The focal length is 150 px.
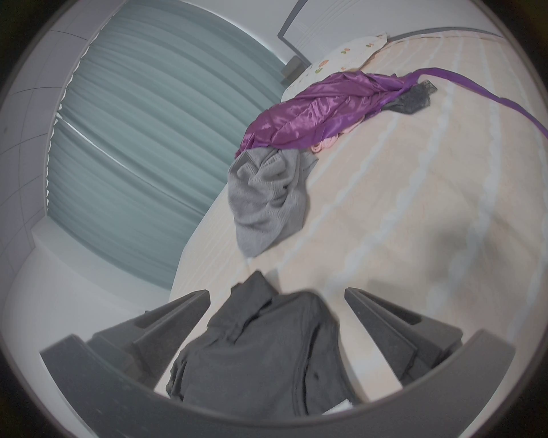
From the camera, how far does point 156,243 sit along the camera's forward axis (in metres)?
1.55

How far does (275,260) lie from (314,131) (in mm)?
253

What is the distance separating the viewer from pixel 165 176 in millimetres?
1229

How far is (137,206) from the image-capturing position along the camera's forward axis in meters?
1.27

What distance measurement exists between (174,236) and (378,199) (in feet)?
6.42

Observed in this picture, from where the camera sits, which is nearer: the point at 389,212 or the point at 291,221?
the point at 389,212

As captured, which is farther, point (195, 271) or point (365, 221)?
point (195, 271)

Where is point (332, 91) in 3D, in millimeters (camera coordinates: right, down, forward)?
(114, -247, 216)

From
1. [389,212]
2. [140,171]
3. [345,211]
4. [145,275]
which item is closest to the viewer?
[389,212]

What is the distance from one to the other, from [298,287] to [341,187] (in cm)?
14.5

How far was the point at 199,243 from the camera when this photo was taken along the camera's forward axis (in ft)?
2.49

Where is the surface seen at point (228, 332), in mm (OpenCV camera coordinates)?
(-71, 177, 191)

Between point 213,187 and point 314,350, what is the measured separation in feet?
5.01

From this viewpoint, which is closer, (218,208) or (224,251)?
(224,251)

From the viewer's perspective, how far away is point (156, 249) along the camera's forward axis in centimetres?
159.4

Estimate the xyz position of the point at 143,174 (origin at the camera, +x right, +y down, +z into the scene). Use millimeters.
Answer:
(-1299, -450, 1143)

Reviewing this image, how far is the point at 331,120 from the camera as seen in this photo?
24.2 cm

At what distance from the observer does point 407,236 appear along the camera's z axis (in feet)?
0.34

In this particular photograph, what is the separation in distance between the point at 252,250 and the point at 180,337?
20.0 centimetres

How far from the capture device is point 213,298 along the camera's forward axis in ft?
1.03

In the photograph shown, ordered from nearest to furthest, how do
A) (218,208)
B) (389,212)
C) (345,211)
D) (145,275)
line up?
1. (389,212)
2. (345,211)
3. (218,208)
4. (145,275)

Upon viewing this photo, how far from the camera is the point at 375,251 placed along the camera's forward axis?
12.0 cm

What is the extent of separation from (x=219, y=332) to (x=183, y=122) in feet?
4.97
